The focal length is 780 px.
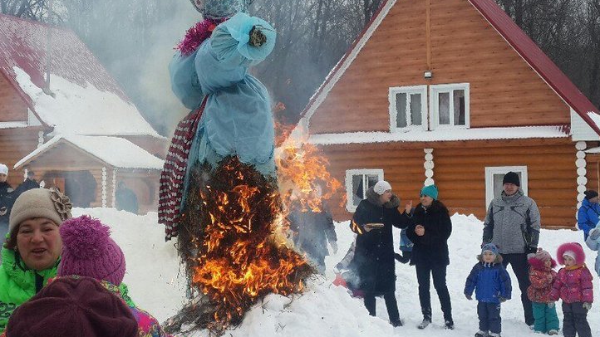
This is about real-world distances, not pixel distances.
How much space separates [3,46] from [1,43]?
0.49 feet

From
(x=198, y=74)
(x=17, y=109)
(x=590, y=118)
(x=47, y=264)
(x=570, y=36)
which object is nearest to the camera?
(x=47, y=264)

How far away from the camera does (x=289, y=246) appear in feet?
17.2

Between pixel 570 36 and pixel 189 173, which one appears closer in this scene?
pixel 189 173

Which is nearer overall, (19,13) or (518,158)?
(518,158)

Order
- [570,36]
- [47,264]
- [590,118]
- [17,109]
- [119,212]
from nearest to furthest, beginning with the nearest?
[47,264] → [119,212] → [590,118] → [17,109] → [570,36]

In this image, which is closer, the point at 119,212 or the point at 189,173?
the point at 189,173

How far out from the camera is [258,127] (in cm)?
493

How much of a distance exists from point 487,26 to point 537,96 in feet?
6.71

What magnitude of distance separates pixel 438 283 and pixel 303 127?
11.5 m

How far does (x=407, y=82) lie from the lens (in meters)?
19.8

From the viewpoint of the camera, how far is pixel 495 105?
1907cm

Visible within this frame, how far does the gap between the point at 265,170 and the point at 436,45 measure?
15300 millimetres

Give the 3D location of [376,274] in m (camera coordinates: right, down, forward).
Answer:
(0.88, 1.23, 9.20)

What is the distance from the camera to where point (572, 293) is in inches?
334

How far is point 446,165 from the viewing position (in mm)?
19633

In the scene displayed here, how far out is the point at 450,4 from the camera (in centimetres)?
1934

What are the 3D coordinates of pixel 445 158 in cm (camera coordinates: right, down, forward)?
(356, -24, 1963)

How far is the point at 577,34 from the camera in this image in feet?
120

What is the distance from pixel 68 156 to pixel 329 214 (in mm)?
12030

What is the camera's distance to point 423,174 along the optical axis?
1973 cm

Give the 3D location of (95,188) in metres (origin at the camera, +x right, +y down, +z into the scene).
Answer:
(-5.53, 0.53, 20.67)

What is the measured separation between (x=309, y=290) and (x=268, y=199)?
29.5 inches
